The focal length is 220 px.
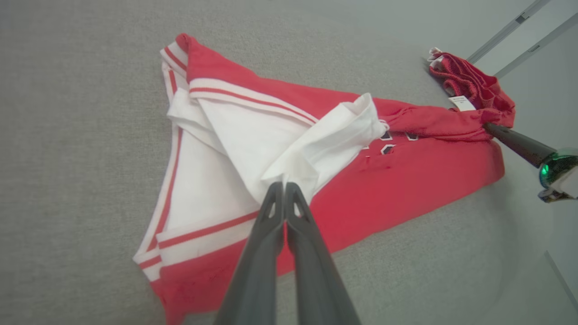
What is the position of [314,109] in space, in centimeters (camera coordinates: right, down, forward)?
(2.1, -5.2, 18.5)

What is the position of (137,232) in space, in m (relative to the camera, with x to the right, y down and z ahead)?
(-0.088, 0.035, 0.124)

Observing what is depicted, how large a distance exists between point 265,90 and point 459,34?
105.6 centimetres

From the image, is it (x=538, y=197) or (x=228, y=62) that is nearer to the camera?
(x=228, y=62)

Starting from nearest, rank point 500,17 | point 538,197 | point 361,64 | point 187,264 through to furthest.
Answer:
point 187,264 < point 361,64 < point 538,197 < point 500,17

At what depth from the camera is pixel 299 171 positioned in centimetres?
12.7

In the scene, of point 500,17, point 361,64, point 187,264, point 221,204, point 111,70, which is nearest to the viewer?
point 187,264

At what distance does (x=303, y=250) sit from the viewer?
0.071 meters

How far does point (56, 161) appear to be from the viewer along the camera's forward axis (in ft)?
0.402

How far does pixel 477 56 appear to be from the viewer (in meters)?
0.943

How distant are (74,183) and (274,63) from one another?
197mm

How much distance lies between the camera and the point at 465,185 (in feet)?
0.855

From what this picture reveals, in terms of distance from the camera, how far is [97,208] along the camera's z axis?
0.121 meters

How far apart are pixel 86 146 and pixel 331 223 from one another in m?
0.171

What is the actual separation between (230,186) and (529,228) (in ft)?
1.471

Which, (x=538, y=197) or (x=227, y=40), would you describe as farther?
(x=538, y=197)

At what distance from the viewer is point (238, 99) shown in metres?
0.150

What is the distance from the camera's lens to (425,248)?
0.693 feet

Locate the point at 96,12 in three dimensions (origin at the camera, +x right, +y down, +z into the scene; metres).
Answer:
(-0.172, -0.141, 0.184)

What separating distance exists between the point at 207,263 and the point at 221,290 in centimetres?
1.7

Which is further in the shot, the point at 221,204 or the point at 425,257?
the point at 425,257

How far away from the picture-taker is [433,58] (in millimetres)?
408

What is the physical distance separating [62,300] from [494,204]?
44.5cm
